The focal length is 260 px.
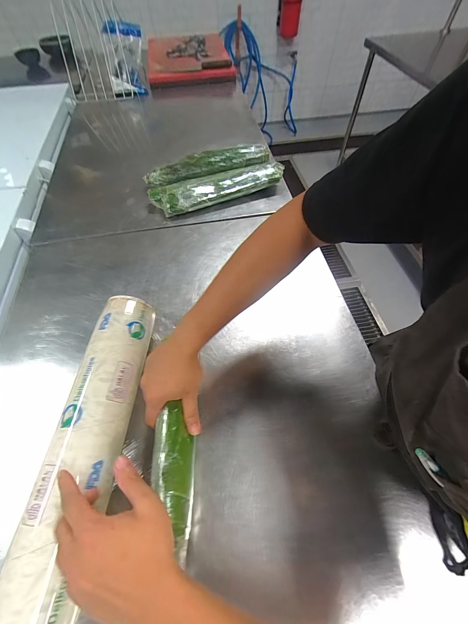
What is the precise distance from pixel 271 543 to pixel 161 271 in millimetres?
521

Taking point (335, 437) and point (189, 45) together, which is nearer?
point (335, 437)

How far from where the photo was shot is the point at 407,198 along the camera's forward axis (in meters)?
0.290

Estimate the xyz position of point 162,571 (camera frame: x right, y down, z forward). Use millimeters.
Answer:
(-62, 224, 227)

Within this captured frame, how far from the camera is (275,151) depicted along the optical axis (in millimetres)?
2449

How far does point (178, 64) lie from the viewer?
1.410 meters

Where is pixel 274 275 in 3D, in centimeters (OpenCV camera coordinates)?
(6.0, -5.4, 38.6)

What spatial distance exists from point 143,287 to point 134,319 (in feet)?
0.504

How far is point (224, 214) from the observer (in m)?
0.725

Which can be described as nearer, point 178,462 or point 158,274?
point 178,462

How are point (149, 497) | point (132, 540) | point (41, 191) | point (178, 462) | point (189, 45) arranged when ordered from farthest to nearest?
point (189, 45)
point (41, 191)
point (178, 462)
point (149, 497)
point (132, 540)

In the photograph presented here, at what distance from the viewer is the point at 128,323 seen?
0.437 m

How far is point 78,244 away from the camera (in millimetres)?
672

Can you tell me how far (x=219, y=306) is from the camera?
0.376m

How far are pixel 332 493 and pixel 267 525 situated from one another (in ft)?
0.341

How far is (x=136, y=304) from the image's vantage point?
1.507 feet

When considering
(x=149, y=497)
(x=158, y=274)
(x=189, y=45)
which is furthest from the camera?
(x=189, y=45)

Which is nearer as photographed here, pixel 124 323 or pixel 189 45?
pixel 124 323

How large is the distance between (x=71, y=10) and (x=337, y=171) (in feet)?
5.501

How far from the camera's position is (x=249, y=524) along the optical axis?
14.19 inches

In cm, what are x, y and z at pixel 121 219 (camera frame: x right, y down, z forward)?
(-30.9, -25.6, 72.3)

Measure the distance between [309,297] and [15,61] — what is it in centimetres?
234.4

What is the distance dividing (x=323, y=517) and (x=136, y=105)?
1663 mm
